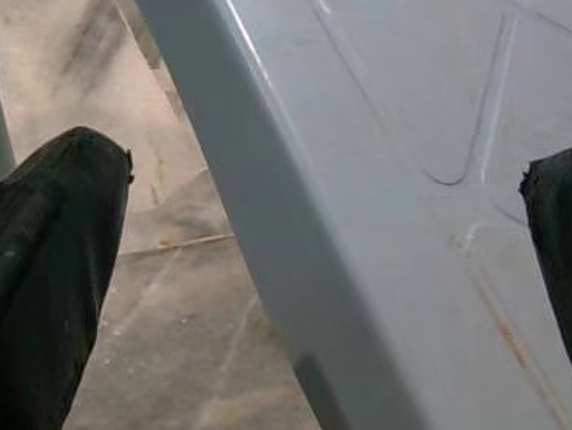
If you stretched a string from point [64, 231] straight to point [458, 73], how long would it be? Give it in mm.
155
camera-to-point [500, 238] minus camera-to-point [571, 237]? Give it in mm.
76
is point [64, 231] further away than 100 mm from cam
No
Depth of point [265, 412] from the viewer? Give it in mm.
893
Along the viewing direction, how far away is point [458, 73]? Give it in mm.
197
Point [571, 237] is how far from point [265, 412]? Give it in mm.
848
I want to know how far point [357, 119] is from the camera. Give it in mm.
167
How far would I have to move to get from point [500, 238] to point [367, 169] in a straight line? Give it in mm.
39
